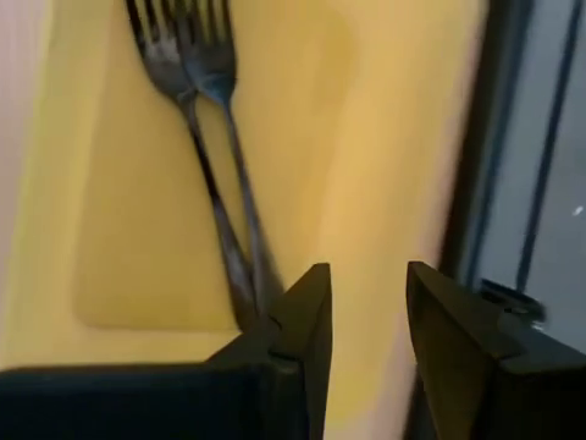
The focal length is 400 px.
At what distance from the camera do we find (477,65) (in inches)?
9.29

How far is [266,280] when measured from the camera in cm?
20.7

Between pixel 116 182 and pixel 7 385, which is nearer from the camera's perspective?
pixel 7 385

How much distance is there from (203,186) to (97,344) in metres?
0.08

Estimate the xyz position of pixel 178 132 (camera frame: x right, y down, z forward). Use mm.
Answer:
(-50, -38, 179)

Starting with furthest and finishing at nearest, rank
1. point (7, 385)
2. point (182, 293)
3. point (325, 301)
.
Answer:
point (182, 293), point (325, 301), point (7, 385)

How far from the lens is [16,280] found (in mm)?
165

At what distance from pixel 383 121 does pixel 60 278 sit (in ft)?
0.57

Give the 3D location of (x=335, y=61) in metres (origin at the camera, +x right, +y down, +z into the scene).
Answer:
(0.022, -0.081, 0.201)

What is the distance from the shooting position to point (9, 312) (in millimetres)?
166

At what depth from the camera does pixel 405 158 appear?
22.7 cm

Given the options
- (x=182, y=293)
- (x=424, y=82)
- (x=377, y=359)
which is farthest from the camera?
(x=377, y=359)

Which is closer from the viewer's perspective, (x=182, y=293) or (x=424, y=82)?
(x=182, y=293)

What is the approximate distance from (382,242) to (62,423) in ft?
0.68

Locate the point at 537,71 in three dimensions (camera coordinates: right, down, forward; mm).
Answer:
(165, -100, 253)

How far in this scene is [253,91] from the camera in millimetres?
188

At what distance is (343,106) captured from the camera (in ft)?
0.68

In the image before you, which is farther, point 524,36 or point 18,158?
point 524,36

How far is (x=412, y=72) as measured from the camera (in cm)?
21.9

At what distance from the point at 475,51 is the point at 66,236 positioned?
24.1cm

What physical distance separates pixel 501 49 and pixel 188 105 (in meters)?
0.19

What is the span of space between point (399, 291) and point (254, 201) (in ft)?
0.36

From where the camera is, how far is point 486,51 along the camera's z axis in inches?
9.21
